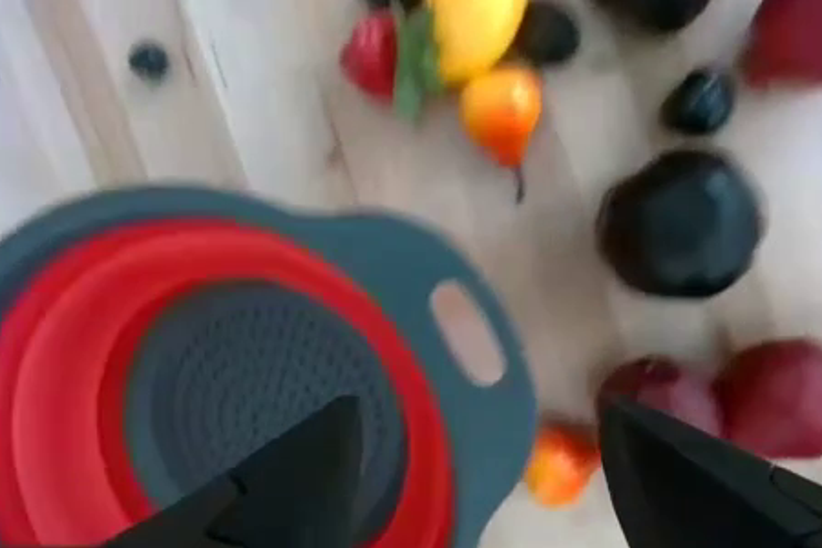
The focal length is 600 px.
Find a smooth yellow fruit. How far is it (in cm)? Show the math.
Location: (479, 52)
Endpoints: (435, 42), (512, 42)
Span in pixels = 512 - 435 = 77 px
Real span ≈ 2.8 cm
Distance = focal length · real span / span in pixels = 600 · 2.8 / 77 = 21.8 cm
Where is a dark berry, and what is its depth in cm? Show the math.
Location: (698, 106)
Endpoints: (665, 102), (733, 102)
Span in pixels = 733 - 665 = 68 px
Real span ≈ 2.3 cm
Distance = focal length · real span / span in pixels = 600 · 2.3 / 68 = 20.3 cm
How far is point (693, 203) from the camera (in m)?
0.195
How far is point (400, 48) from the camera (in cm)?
21.8
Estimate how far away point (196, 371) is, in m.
0.266
